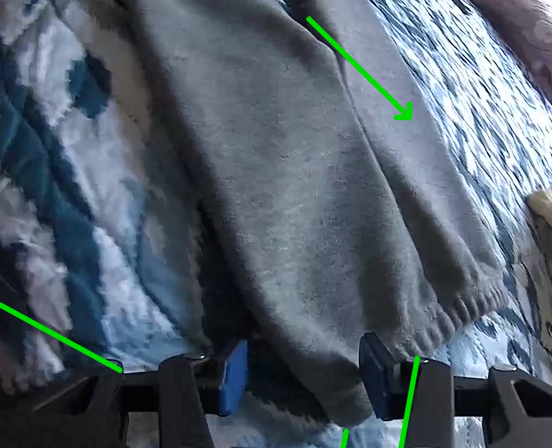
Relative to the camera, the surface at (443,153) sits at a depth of 281mm.
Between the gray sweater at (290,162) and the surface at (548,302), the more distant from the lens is the surface at (548,302).
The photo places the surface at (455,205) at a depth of 256mm.
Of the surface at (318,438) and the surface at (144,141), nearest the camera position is the surface at (318,438).
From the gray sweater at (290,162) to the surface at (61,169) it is 103mm.
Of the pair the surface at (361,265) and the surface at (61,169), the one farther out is the surface at (361,265).
